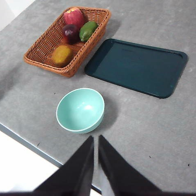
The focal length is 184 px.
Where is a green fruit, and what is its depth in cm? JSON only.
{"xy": [88, 31], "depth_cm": 59.3}
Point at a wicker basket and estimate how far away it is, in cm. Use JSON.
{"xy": [41, 47], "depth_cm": 62.6}
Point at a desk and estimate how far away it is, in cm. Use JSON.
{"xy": [190, 122], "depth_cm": 41.3}
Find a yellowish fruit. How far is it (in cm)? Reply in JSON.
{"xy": [62, 55], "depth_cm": 56.3}
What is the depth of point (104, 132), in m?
0.448
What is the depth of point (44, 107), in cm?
53.3
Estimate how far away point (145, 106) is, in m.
0.461
